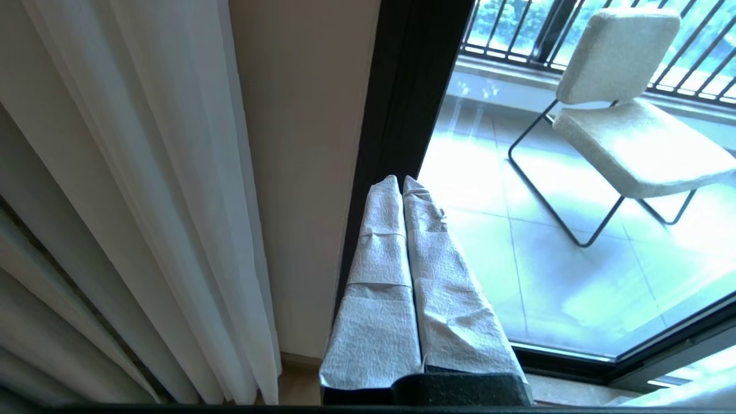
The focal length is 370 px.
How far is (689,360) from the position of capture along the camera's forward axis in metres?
1.104

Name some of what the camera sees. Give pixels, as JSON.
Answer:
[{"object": "beige wall strip", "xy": [305, 172]}]

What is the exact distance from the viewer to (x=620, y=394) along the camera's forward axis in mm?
1315
